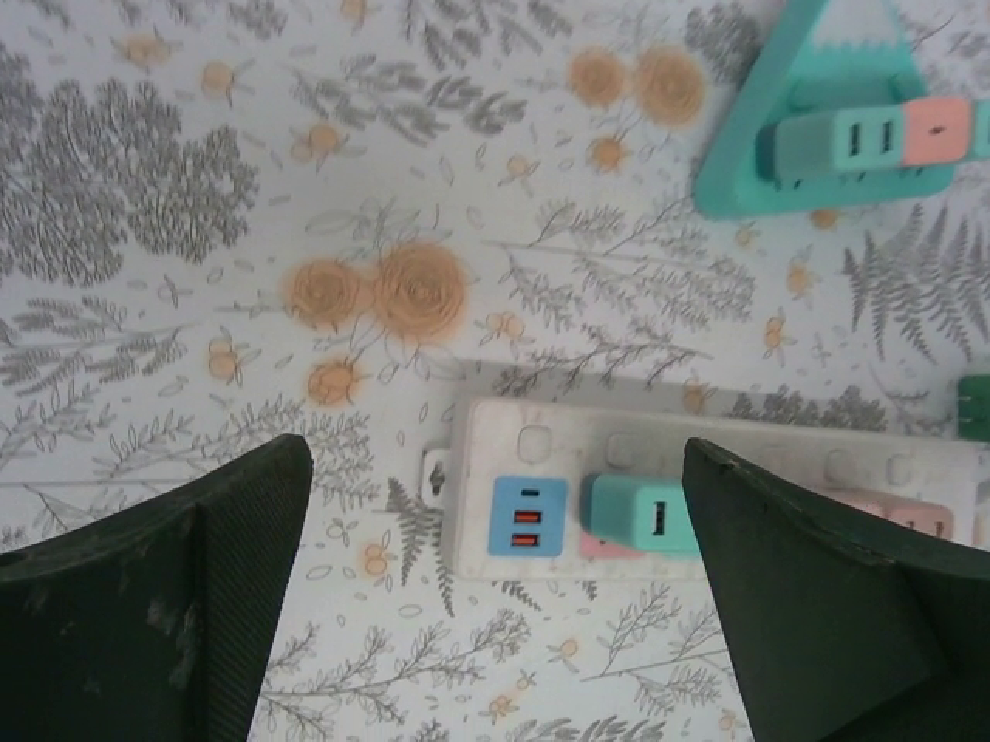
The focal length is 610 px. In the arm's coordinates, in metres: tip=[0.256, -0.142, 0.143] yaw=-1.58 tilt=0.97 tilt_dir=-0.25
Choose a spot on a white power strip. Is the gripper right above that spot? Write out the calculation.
White power strip: pixel (503, 436)
Going straight down, the gripper lands at: (400, 431)
Offset right in the image ≈ 0.039 m
Offset up in the image ≈ -0.002 m
Image right, in the arm's axes = (cos(yaw), sin(yaw)) = (cos(-1.58), sin(-1.58)) = (-0.009, -1.000)
Image up, in the arm's axes = (-sin(yaw), cos(yaw)) = (1.000, -0.009)
Move = offset right × image right + offset up × image up = 0.039 × (-0.009, -1.000) + (-0.002) × (1.000, -0.009) = (-0.002, -0.039) m
Target = tip + move = (0.256, -0.142) + (-0.002, -0.039) = (0.254, -0.181) m
Distance to move = √((-0.002)² + (-0.039)²) = 0.039 m
Lined up (within 0.02 m)? 0.039 ≥ 0.02, so no
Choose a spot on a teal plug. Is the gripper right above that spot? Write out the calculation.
Teal plug: pixel (638, 513)
Going straight down, the gripper lands at: (400, 431)
Offset right in the image ≈ 0.074 m
Offset up in the image ≈ -0.028 m
Image right, in the arm's axes = (cos(yaw), sin(yaw)) = (cos(-1.58), sin(-1.58)) = (-0.009, -1.000)
Image up, in the arm's axes = (-sin(yaw), cos(yaw)) = (1.000, -0.009)
Move = offset right × image right + offset up × image up = 0.074 × (-0.009, -1.000) + (-0.028) × (1.000, -0.009) = (-0.029, -0.074) m
Target = tip + move = (0.256, -0.142) + (-0.029, -0.074) = (0.227, -0.216) m
Distance to move = √((-0.029)² + (-0.074)²) = 0.079 m
Lined up (within 0.02 m)? 0.079 ≥ 0.02, so no
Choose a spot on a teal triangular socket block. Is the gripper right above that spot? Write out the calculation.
Teal triangular socket block: pixel (832, 54)
Going straight down, the gripper lands at: (400, 431)
Offset right in the image ≈ 0.199 m
Offset up in the image ≈ 0.183 m
Image right, in the arm's axes = (cos(yaw), sin(yaw)) = (cos(-1.58), sin(-1.58)) = (-0.009, -1.000)
Image up, in the arm's axes = (-sin(yaw), cos(yaw)) = (1.000, -0.009)
Move = offset right × image right + offset up × image up = 0.199 × (-0.009, -1.000) + 0.183 × (1.000, -0.009) = (0.181, -0.201) m
Target = tip + move = (0.256, -0.142) + (0.181, -0.201) = (0.437, -0.343) m
Distance to move = √(0.181² + (-0.201)²) = 0.270 m
Lined up (within 0.02 m)? 0.270 ≥ 0.02, so no
